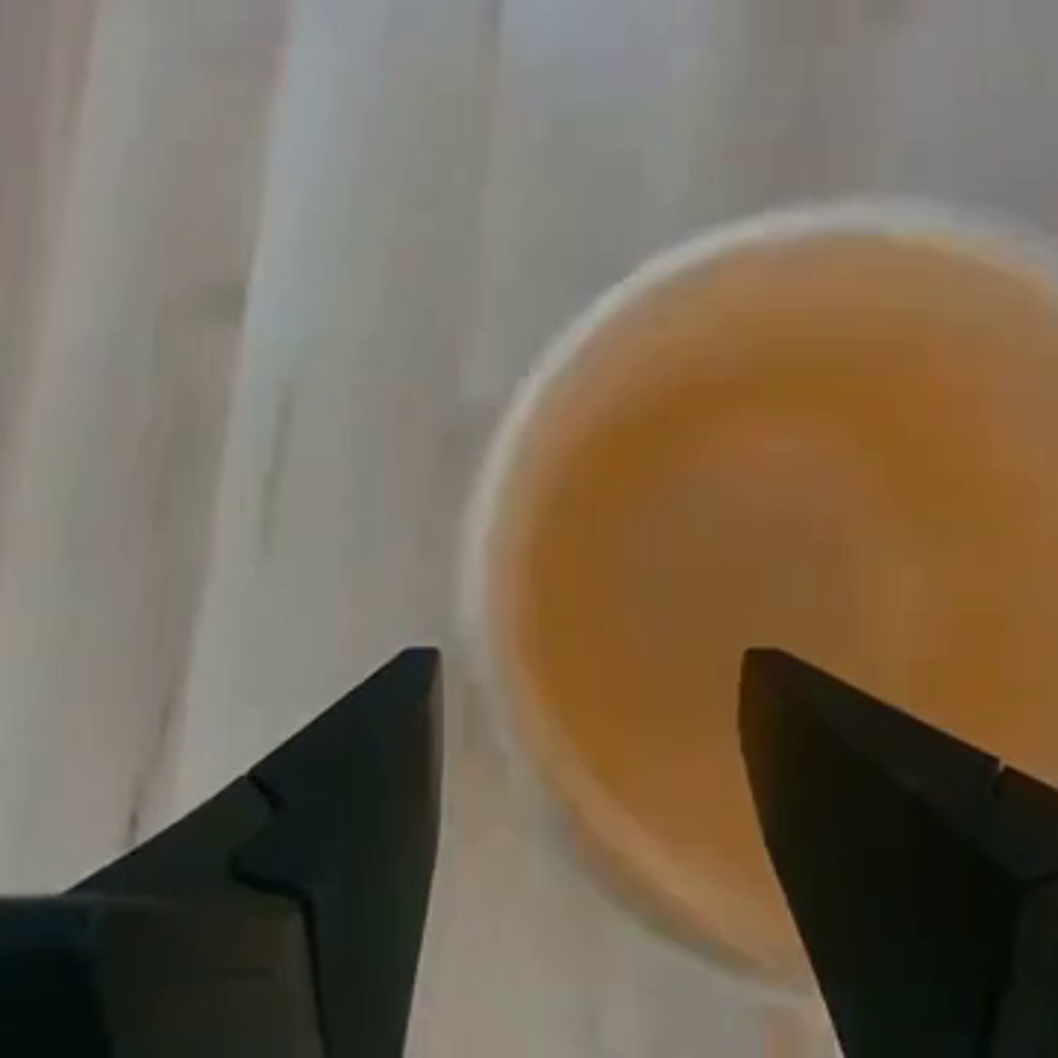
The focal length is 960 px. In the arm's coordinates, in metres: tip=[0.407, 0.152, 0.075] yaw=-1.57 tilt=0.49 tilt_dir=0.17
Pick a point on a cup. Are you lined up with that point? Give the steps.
Cup: at (865, 451)
Where the gripper would land: (615, 674)
Gap right in the picture ≈ 0.040 m
Gap up in the picture ≈ 0.037 m
Picture right, in the arm's axes = (cos(yaw), sin(yaw)) = (cos(-1.57), sin(-1.57)) = (0.001, -1.000)
Picture up, in the arm's axes = (-sin(yaw), cos(yaw)) = (1.000, 0.001)
Move = gap right * picture right + gap up * picture up = 0.040 * (0.001, -1.000) + 0.037 * (1.000, 0.001) = (0.037, -0.040) m
Target = tip + move = (0.407, 0.152) + (0.037, -0.040) = (0.444, 0.112) m
Distance to move = sqrt(0.037^2 + (-0.040)^2) = 0.054 m
Lined up (within 0.02 m)? 0.054 >= 0.02, so no
